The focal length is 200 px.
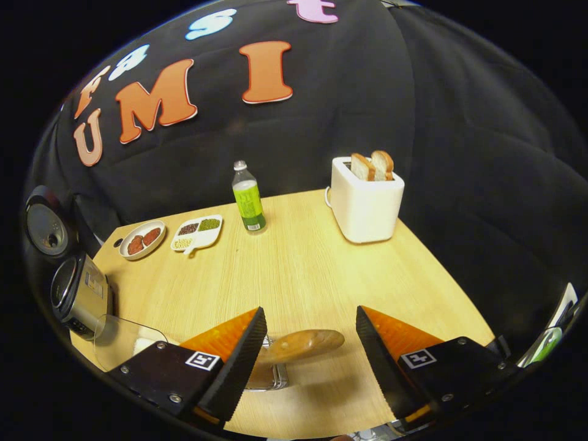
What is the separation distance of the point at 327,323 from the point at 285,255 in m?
0.20

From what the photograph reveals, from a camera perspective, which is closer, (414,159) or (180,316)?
(180,316)

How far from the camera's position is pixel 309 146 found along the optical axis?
669 millimetres

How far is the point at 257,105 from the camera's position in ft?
1.78

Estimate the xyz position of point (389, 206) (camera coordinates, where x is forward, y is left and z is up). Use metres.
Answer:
(0.367, -0.194, 0.033)

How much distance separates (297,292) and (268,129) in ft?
1.90

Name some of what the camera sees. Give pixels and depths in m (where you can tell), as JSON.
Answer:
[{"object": "small metal chopstick holder", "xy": [269, 380]}, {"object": "white toaster", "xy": [365, 205], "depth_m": 0.368}, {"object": "cooker", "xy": [78, 294]}, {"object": "wooden table", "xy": [308, 270], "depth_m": 0.386}, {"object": "green bottle", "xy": [249, 199], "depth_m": 0.464}, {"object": "wooden spoon", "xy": [302, 345]}]

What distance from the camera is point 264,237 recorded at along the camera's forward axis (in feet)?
1.64

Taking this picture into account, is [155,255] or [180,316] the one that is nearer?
[180,316]

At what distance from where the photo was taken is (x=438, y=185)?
23.18 inches

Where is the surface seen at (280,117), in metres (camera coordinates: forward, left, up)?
(0.585, 0.054, 0.397)

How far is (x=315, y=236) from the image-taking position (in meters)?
0.48

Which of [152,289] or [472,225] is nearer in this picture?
[152,289]

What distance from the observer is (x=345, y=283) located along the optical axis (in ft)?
1.13

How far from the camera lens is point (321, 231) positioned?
49.2 centimetres

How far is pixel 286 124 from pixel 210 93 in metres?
0.31

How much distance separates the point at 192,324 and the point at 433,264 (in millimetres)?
515

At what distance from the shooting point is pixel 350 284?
33.9cm
